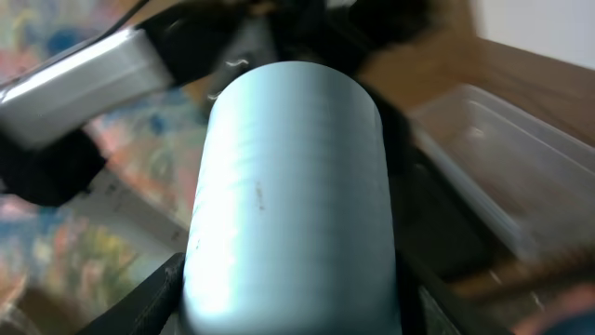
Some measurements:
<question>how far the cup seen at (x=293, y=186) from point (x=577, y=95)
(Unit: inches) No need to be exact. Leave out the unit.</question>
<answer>28</answer>
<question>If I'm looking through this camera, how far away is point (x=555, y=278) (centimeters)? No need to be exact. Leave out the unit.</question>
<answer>36</answer>
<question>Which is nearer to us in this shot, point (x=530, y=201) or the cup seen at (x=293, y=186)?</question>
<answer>cup seen at (x=293, y=186)</answer>
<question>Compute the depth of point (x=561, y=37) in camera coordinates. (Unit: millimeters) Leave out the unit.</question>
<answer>604</answer>
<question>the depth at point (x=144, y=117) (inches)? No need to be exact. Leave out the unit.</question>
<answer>36</answer>
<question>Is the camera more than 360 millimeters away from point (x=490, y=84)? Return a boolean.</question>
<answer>True</answer>
